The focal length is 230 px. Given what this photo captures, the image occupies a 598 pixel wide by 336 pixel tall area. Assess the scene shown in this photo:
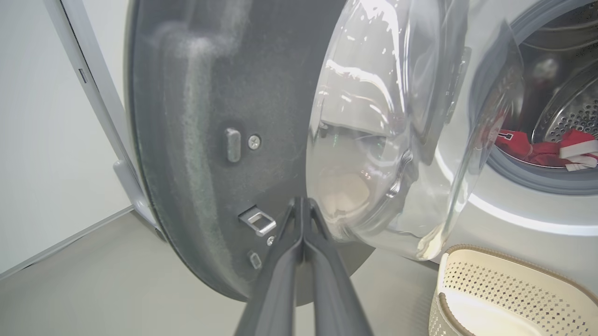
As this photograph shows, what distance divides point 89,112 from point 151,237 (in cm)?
39.2

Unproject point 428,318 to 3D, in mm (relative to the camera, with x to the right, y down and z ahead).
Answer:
(276, 325, 474)

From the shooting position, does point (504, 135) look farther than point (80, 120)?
No

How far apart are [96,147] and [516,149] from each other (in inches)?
39.62

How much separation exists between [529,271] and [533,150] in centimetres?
23.4

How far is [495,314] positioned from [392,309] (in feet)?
0.69

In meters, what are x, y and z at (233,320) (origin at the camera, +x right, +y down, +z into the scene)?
(-0.138, 0.334, 0.486)

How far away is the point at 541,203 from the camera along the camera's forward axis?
1.272 ft

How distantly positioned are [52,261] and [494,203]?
3.736 feet

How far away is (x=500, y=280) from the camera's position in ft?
1.47

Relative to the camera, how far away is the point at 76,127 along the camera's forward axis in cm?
57.4

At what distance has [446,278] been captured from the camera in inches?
18.50

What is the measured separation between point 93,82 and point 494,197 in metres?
0.95

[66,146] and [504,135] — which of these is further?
[66,146]

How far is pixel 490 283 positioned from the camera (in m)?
0.46

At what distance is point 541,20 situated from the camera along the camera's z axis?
290 mm

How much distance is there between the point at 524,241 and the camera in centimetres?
41.4

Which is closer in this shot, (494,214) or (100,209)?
(494,214)

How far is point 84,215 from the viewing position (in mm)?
655

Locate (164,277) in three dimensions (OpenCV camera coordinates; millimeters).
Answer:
(-342, 289, 576)

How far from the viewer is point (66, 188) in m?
0.60
